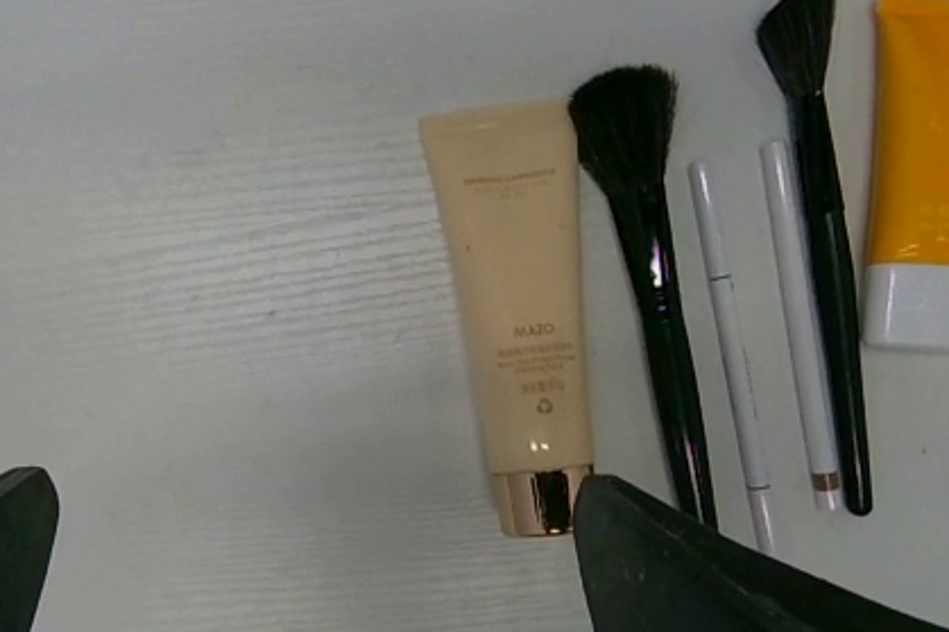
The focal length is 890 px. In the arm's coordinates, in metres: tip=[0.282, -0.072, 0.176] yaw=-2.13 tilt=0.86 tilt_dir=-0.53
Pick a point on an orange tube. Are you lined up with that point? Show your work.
Orange tube: at (934, 171)
Spot straight below the gripper: (343, 426)
Gap right in the image: about 0.190 m
Gap up in the image: about 0.085 m
Image right, in the arm's axes = (cos(yaw), sin(yaw)) = (cos(-2.13), sin(-2.13)) = (-0.531, -0.848)
Image up, in the arm's axes = (-sin(yaw), cos(yaw)) = (0.848, -0.531)
Move = gap right * image right + gap up * image up = 0.190 * (-0.531, -0.848) + 0.085 * (0.848, -0.531) = (-0.029, -0.206) m
New position = tip + move = (0.282, -0.072) + (-0.029, -0.206) = (0.253, -0.278) m
Length of the move = sqrt((-0.029)^2 + (-0.206)^2) = 0.208 m
Lined up (within 0.02 m)? 0.208 >= 0.02, so no
